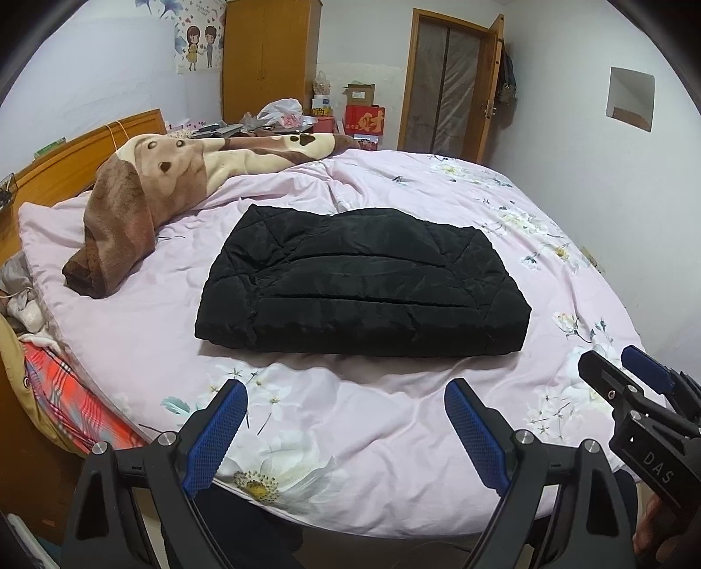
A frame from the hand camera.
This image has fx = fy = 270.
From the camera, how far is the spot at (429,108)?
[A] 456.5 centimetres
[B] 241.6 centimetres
B
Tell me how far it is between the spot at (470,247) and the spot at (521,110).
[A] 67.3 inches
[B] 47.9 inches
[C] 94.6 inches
C
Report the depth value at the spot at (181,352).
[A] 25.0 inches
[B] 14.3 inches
B
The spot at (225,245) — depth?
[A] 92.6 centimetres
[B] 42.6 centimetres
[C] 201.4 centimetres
B
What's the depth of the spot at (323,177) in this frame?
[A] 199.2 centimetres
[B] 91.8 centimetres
B
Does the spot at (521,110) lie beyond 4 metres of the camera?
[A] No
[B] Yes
A
